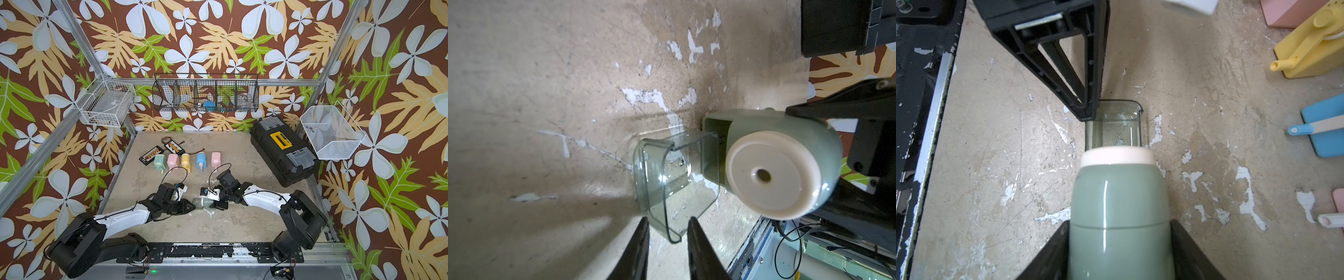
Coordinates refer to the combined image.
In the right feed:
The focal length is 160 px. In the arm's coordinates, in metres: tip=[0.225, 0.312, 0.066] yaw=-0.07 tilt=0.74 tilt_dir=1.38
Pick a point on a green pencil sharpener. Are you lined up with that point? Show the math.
Green pencil sharpener: at (1120, 194)
Going straight down, the gripper lands at: (1119, 229)
Gap right in the picture ≈ -0.002 m
Gap up in the picture ≈ 0.020 m
Picture right, in the arm's axes = (cos(yaw), sin(yaw)) = (cos(-0.07), sin(-0.07)) = (0.998, -0.070)
Picture up, in the arm's axes = (-sin(yaw), cos(yaw)) = (0.070, 0.998)
Move = gap right × picture right + gap up × picture up = -0.002 × (0.998, -0.070) + 0.020 × (0.070, 0.998) = (-0.001, 0.020) m
Target = tip + move = (0.225, 0.312) + (-0.001, 0.020) = (0.224, 0.332) m
Distance to move = √((-0.001)² + 0.020²) = 0.02002 m
Lined up (within 0.02 m)? 0.02002 ≥ 0.02, so no
